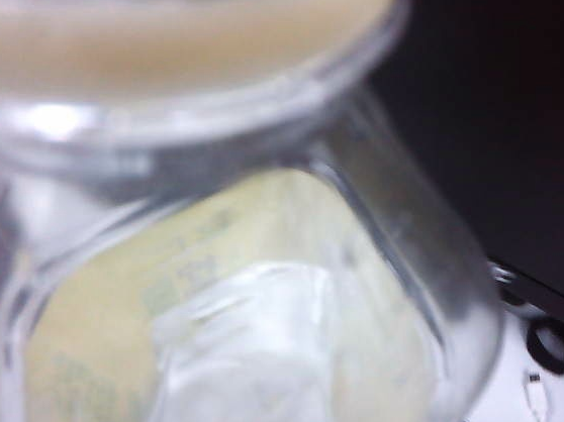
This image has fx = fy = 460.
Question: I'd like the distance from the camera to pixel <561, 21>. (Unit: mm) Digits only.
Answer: 174

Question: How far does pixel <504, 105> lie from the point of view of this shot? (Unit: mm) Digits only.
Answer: 202

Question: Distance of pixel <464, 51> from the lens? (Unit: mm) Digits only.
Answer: 202

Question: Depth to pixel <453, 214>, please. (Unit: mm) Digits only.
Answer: 247

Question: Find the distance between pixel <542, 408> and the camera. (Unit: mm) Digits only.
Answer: 284

